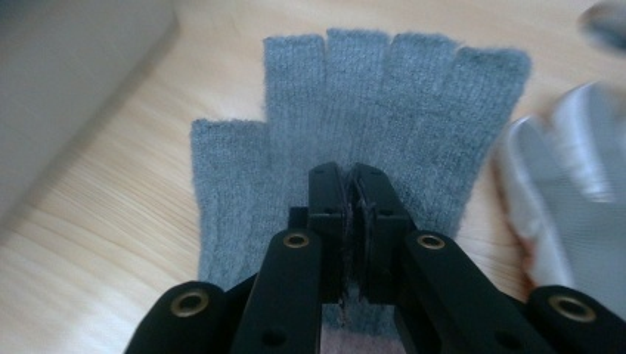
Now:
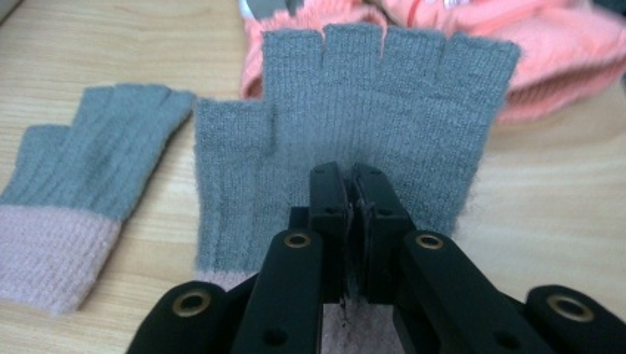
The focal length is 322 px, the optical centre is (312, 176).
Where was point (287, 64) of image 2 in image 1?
moved
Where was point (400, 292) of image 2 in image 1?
on the gripper
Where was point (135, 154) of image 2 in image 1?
out of view
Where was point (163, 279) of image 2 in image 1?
out of view
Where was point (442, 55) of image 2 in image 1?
moved
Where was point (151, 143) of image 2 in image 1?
out of view
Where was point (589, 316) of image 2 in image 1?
on the gripper
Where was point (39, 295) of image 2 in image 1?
out of view
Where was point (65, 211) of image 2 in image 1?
out of view
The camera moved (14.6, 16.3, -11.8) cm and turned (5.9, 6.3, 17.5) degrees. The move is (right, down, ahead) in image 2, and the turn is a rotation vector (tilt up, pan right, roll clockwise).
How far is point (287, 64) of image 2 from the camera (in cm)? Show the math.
In image 1: it moved, so can't triangulate
Estimated depth ≈ 11.1 cm
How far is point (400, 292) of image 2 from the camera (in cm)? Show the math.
In image 1: it moves with the camera, so can't triangulate
Estimated depth ≈ 7.3 cm
